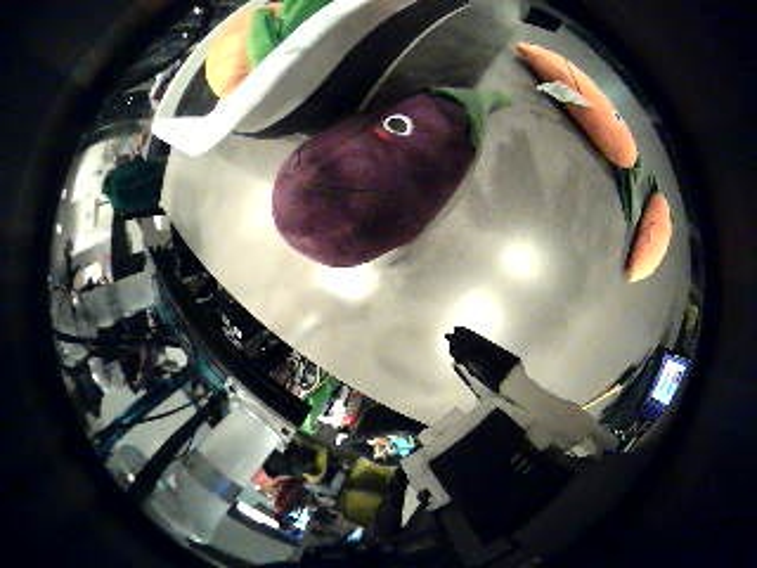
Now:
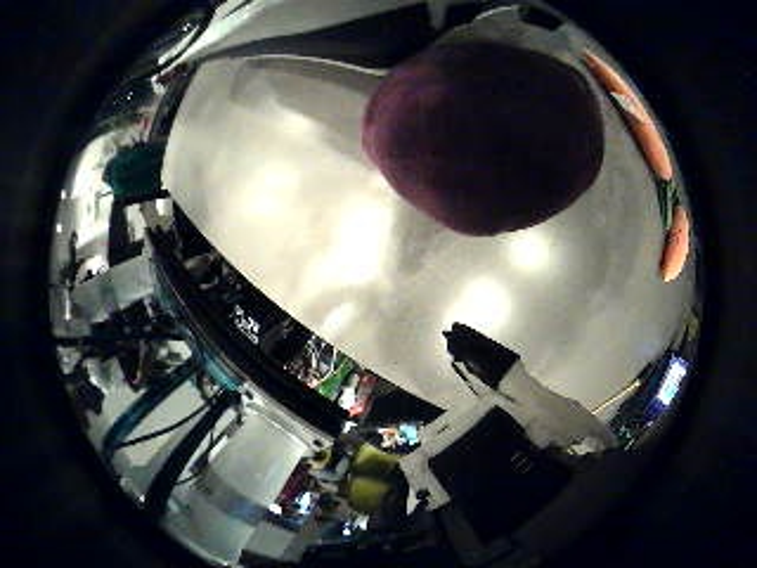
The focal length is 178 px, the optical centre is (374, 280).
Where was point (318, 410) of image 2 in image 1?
[286, 403]
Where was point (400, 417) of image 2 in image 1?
[390, 429]
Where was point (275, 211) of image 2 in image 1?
[249, 245]
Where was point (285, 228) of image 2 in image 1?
[256, 258]
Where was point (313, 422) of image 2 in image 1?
[281, 412]
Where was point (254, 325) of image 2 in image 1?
[237, 332]
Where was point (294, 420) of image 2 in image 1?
[266, 409]
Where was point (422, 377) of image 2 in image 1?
[362, 374]
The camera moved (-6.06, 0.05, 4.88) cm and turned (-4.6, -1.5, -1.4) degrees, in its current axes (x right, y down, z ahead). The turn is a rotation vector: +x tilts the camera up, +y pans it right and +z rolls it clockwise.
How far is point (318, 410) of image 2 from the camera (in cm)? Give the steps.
Same point in image 1: (286, 403)
Lens distortion: too large to triangulate
Estimated depth ≈ 19.1 cm
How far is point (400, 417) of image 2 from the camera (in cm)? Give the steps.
Same point in image 1: (390, 429)
Lens distortion: too large to triangulate
Estimated depth ≈ 85.0 cm
